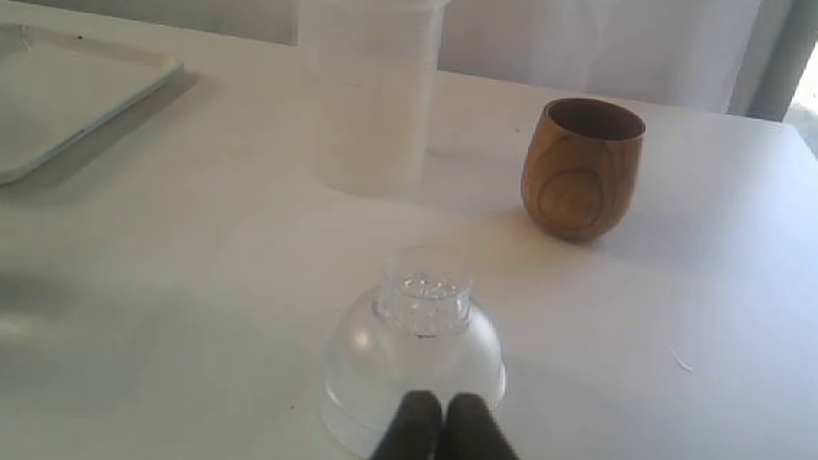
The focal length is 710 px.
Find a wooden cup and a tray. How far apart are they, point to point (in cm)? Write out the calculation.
Wooden cup: pixel (585, 153), depth ≈ 43.8 cm
Tray: pixel (47, 84), depth ≈ 59.9 cm
Offset in the image plane ≈ 42.2 cm
Depth offset = 59.9 - 43.8 = 16.1 cm
Distance = sqrt(offset in the image plane^2 + depth offset^2) = sqrt(42.2^2 + 16.1^2) = 45.2 cm
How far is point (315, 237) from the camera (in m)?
0.457
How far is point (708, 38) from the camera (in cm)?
70.6
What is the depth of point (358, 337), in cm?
35.6
